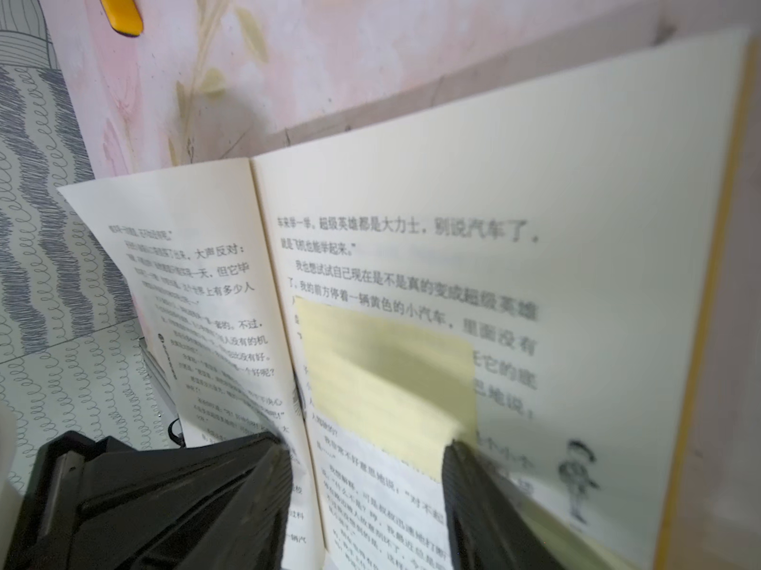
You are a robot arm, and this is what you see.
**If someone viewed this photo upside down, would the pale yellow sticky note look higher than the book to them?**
yes

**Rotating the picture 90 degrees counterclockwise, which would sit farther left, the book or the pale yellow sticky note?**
the book

